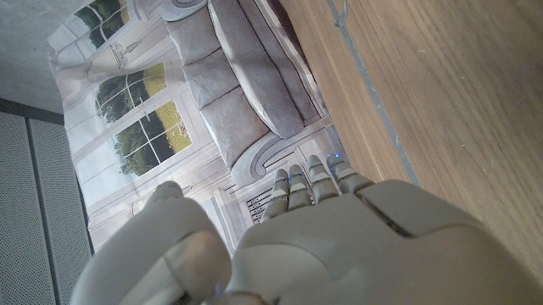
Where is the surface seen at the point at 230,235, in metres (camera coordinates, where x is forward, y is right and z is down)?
(0.575, -0.113, 0.219)

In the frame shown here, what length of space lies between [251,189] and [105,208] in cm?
52.3

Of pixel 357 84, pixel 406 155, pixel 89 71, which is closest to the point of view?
pixel 406 155

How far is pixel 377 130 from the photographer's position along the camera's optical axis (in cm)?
30.8

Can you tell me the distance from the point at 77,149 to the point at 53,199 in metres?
0.776

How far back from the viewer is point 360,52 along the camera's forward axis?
0.270 meters

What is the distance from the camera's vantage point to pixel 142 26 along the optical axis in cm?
75.6

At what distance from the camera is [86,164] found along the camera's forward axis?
682 millimetres

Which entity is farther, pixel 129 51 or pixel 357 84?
pixel 129 51

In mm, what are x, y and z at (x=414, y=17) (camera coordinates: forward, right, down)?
(164, 128, -112)

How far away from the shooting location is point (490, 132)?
0.138m

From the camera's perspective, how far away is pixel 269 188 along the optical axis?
578 mm

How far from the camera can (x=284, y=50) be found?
0.627m

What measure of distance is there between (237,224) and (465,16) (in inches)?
22.51

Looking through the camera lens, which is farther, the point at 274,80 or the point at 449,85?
the point at 274,80

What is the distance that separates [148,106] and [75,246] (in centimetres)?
108.4

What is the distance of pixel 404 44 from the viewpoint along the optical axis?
7.32 inches

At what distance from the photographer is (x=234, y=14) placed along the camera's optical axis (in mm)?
682

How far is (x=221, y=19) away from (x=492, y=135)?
78.2cm

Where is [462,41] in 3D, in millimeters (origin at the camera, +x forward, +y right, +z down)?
(133, 138, -76)

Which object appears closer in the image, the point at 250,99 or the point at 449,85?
the point at 449,85

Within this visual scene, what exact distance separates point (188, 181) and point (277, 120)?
34.4 centimetres

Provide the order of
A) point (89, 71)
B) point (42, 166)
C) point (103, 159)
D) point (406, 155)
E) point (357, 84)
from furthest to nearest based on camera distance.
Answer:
1. point (42, 166)
2. point (89, 71)
3. point (103, 159)
4. point (357, 84)
5. point (406, 155)
